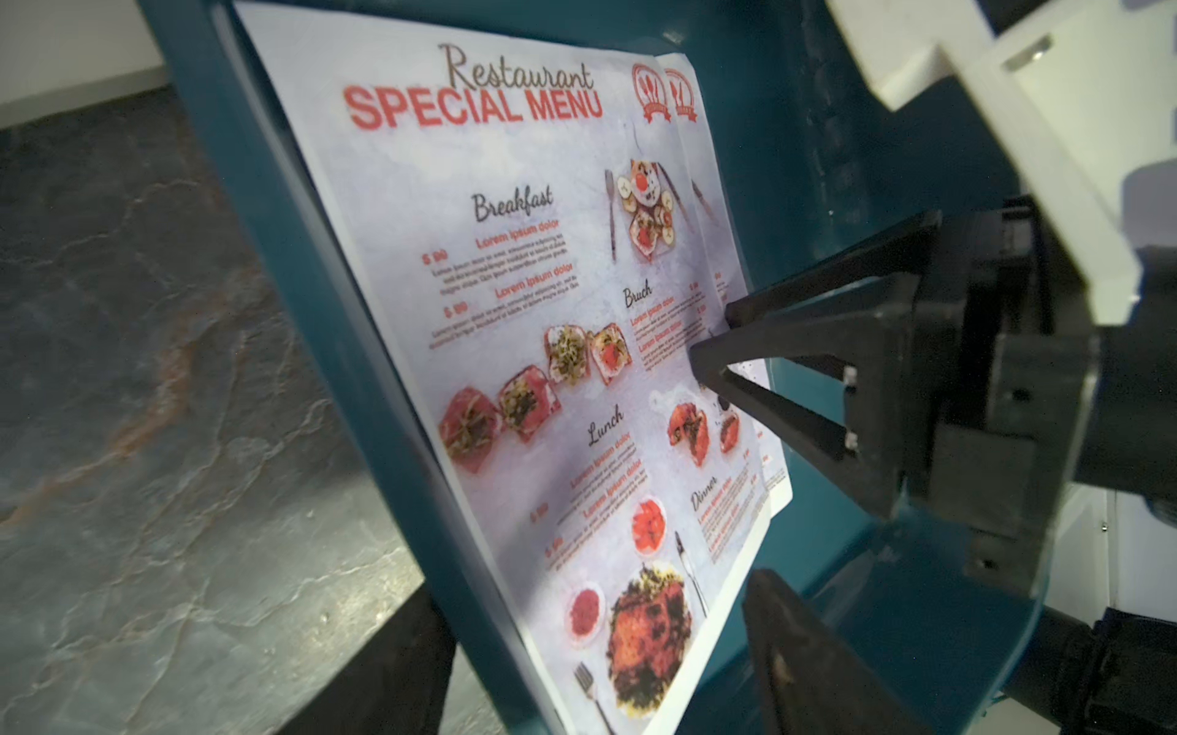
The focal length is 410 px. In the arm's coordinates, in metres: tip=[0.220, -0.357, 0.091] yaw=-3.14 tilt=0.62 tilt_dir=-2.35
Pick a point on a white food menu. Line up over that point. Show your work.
White food menu: at (512, 166)
Going straight down, the gripper lands at: (568, 564)
Offset right in the picture ≈ -0.010 m
Offset up in the picture ≈ 0.099 m
Picture right, in the arm's axes = (cos(yaw), sin(yaw)) = (cos(-3.14), sin(-3.14)) = (-1.000, -0.002)
Picture up, in the arm's axes = (-sin(yaw), cos(yaw)) = (0.002, -1.000)
Move = offset right × picture right + offset up × picture up = -0.010 × (-1.000, -0.002) + 0.099 × (0.002, -1.000) = (0.010, -0.099) m
Goal = tip + move = (0.220, -0.357) + (0.010, -0.099) = (0.230, -0.456) m
Distance to move = √(0.010² + (-0.099)²) = 0.100 m
Lined up before moving (within 0.02 m)? 0.100 ≥ 0.02, so no
